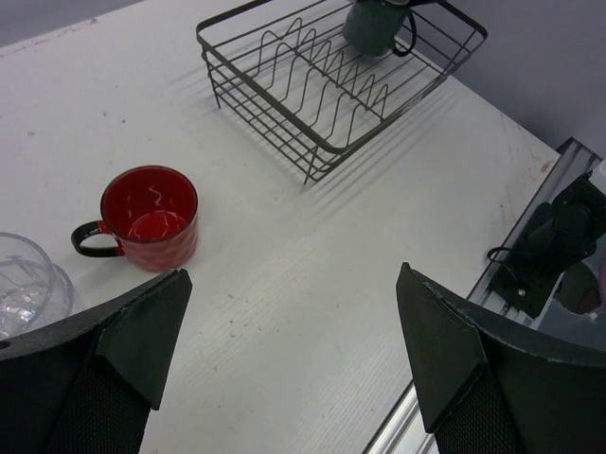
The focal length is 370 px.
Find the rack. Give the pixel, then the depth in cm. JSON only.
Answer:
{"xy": [265, 92], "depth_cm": 41.6}

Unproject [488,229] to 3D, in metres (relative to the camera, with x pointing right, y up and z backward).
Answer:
(0.267, 0.001, -0.547)

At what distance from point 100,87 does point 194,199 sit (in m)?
0.281

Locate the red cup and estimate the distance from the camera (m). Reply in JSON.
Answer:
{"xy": [151, 216], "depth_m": 0.426}

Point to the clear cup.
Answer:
(24,284)

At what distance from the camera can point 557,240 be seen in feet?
1.500

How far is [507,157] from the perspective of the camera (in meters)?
0.632

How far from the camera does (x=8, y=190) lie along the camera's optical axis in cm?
41.6

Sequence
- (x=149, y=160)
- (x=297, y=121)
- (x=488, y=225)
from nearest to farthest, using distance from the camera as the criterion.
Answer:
1. (x=297, y=121)
2. (x=149, y=160)
3. (x=488, y=225)

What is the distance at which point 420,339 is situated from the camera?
4.77 inches

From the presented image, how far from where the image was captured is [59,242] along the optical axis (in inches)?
15.79

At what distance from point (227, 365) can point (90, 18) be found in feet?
1.897

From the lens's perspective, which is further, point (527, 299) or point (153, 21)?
point (153, 21)

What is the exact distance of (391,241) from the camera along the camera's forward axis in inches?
19.63

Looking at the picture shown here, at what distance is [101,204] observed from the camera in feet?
1.142

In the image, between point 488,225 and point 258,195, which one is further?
point 488,225

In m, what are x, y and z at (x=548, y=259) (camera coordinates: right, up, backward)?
(0.319, -0.039, -0.486)

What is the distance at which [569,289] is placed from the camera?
0.520 meters

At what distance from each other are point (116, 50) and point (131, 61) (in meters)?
0.031

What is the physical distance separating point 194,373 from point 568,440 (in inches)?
14.46
